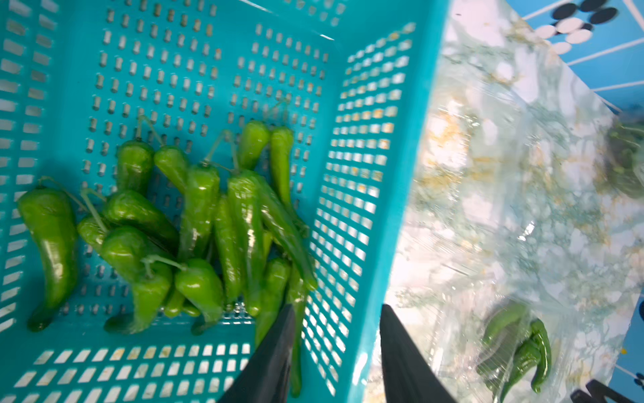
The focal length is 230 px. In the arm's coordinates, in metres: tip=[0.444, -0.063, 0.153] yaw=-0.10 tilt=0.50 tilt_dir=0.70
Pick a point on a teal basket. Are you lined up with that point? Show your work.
Teal basket: at (195, 63)
Spot straight below the gripper: (289, 242)
Error right in the image ≈ -0.066 m
Error up in the image ≈ 0.138 m
Image right, in the arm's axes = (cos(yaw), sin(yaw)) = (cos(-0.10), sin(-0.10)) = (0.995, -0.100)
Image up, in the arm's axes = (-sin(yaw), cos(yaw)) = (0.100, 0.995)
Move = error right × image right + error up × image up = -0.066 × (0.995, -0.100) + 0.138 × (0.100, 0.995) = (-0.052, 0.144) m
Goal = tip + move = (0.444, -0.063) + (-0.052, 0.144) = (0.392, 0.081) m
Length of the move = √((-0.052)² + 0.144²) = 0.153 m
Lined up (within 0.02 m)? 0.153 ≥ 0.02, so no
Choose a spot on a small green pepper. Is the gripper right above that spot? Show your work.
Small green pepper: at (278, 267)
Spot straight below the gripper: (289, 242)
Error right in the image ≈ -0.009 m
Error up in the image ≈ -0.022 m
Image right, in the arm's axes = (cos(yaw), sin(yaw)) = (cos(-0.10), sin(-0.10)) = (0.995, -0.100)
Image up, in the arm's axes = (-sin(yaw), cos(yaw)) = (0.100, 0.995)
Move = error right × image right + error up × image up = -0.009 × (0.995, -0.100) + (-0.022) × (0.100, 0.995) = (-0.011, -0.021) m
Goal = tip + move = (0.444, -0.063) + (-0.011, -0.021) = (0.433, -0.084) m
Length of the move = √((-0.011)² + (-0.021)²) = 0.024 m
Lined up (within 0.02 m)? 0.024 ≥ 0.02, so no
